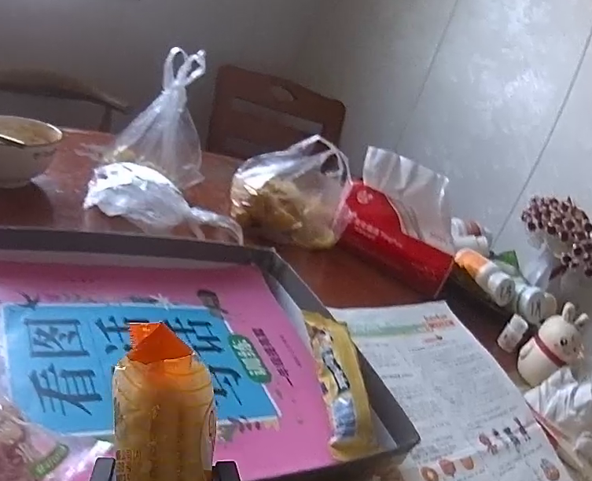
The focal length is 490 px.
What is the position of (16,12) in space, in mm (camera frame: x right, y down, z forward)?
(-670, -650, 1036)

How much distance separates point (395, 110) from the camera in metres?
1.312

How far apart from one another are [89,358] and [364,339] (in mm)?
275

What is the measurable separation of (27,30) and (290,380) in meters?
1.213

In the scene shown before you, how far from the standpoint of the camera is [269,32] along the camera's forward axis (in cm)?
145.8

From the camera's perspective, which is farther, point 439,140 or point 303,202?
point 439,140

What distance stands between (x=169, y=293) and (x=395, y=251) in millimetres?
354

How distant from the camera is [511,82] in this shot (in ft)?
3.373

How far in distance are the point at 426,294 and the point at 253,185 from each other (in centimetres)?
27.0

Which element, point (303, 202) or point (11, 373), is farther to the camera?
point (303, 202)

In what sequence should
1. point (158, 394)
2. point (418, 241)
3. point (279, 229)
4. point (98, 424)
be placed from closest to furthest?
point (158, 394), point (98, 424), point (279, 229), point (418, 241)

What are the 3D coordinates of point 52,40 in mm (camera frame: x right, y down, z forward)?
(-606, -580, 1127)

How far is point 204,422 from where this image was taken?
107 mm

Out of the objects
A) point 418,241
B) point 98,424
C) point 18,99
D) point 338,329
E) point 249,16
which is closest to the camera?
point 98,424

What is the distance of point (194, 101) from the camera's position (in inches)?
55.56

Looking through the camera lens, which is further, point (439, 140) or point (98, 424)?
point (439, 140)

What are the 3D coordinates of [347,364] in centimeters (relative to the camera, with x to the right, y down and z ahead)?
(3.6, 8.1, 32.0)

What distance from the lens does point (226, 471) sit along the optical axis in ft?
0.346

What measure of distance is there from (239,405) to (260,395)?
0.072 ft

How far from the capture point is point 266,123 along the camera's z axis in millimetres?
1351

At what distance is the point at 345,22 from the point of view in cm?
146.7

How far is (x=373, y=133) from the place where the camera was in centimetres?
137.4

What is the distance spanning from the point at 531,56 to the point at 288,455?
3.517ft
